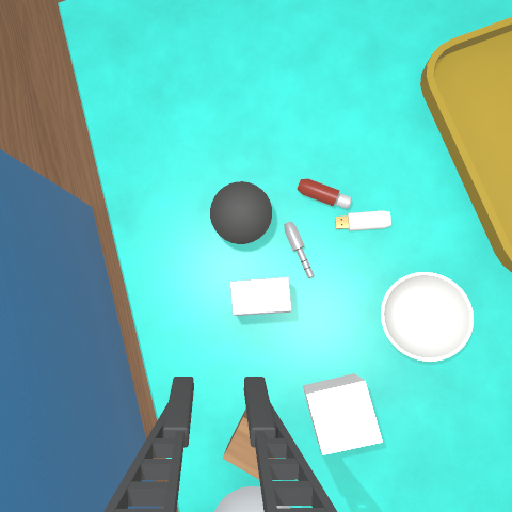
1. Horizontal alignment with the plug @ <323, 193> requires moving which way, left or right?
right
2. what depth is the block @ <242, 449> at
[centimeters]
37.0
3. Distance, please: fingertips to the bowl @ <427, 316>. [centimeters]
29.6
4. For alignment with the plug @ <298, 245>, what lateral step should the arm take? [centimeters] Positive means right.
+7.7
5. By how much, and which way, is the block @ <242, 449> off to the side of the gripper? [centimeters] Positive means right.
+2.1
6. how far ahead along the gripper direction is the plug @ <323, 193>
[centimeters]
25.9
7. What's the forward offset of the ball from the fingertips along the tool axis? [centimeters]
22.0
